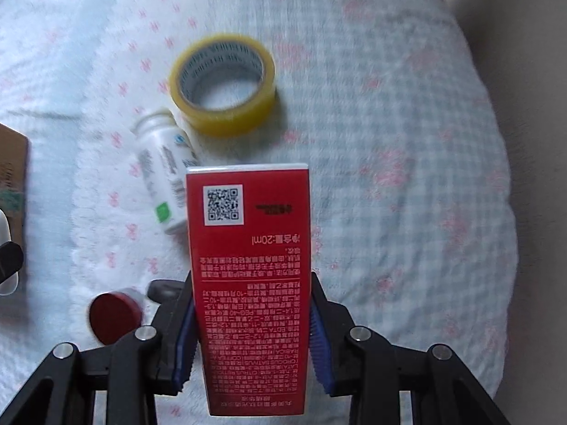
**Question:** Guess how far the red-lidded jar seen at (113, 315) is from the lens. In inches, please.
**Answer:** 7.9 in

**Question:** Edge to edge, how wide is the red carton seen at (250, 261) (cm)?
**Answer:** 3.7 cm

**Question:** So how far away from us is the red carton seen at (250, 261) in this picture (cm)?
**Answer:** 8.2 cm

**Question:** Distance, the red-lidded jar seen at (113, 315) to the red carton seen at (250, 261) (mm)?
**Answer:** 180 mm

